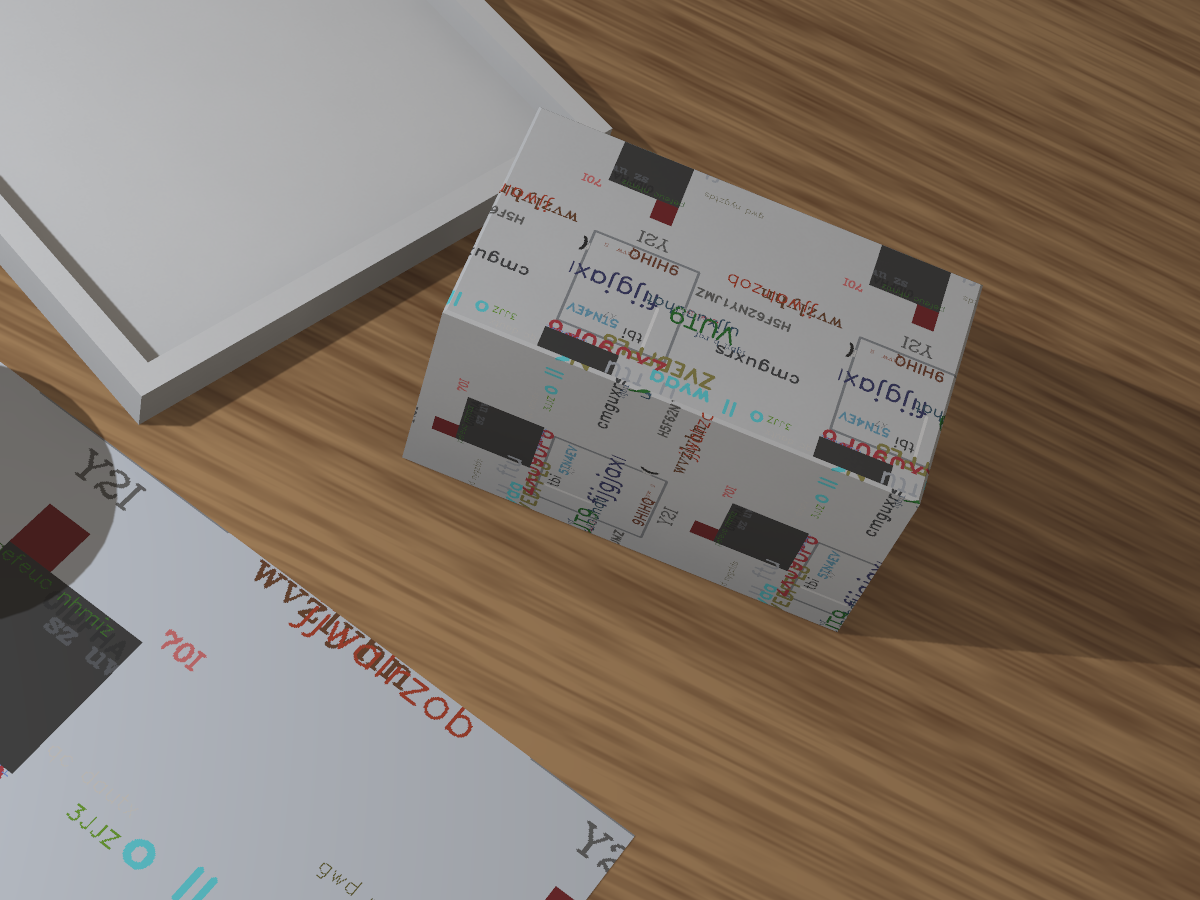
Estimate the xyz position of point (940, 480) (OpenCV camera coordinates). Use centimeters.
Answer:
(9.7, 0.9, 65.4)

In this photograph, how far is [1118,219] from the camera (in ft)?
2.377

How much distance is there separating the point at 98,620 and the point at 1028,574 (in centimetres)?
25.5

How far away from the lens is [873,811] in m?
0.592

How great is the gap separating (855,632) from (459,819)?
4.90 inches

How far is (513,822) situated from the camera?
568 mm

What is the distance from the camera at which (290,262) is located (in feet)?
2.104

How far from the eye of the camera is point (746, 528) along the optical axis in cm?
59.4

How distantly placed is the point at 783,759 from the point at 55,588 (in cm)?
19.0

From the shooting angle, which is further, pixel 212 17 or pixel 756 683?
pixel 212 17

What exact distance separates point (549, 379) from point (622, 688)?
0.280 feet

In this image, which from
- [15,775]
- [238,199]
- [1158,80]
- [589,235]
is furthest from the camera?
[1158,80]

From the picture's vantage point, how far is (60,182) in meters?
0.639

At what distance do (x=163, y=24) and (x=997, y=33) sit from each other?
0.893ft

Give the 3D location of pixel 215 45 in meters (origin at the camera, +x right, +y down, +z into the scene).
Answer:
(-0.113, -0.119, 0.678)

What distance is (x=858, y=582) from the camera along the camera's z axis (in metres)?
0.597

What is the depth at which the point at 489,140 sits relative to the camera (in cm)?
68.1

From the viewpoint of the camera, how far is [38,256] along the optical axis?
0.611m

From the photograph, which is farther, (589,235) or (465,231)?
(465,231)

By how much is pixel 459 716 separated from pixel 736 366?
11.3 centimetres

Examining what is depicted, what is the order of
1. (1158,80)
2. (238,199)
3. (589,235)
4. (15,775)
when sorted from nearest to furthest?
1. (15,775)
2. (589,235)
3. (238,199)
4. (1158,80)

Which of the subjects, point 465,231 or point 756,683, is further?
point 465,231

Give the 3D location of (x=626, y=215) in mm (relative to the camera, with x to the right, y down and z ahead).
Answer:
(7, -60, 591)
